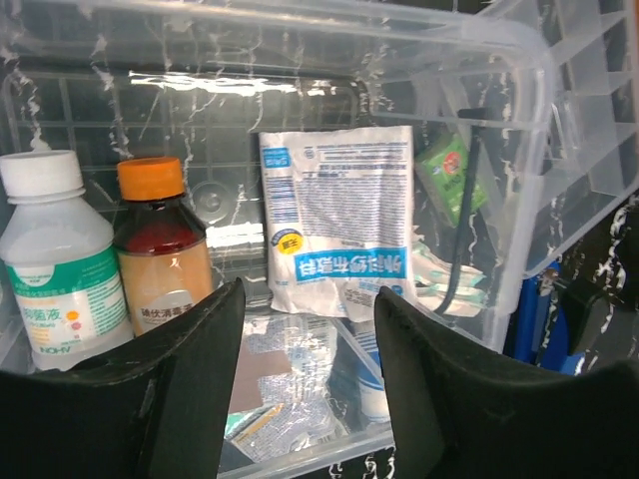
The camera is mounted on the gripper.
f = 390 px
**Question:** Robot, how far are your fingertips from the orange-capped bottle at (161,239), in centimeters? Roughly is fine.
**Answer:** 8 cm

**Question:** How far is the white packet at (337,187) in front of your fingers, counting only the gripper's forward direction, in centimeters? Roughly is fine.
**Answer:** 8 cm

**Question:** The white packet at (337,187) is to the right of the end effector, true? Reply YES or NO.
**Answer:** YES

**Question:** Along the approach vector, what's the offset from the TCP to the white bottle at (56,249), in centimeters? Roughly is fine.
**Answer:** 2 cm

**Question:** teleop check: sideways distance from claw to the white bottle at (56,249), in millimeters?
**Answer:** Left 107 mm

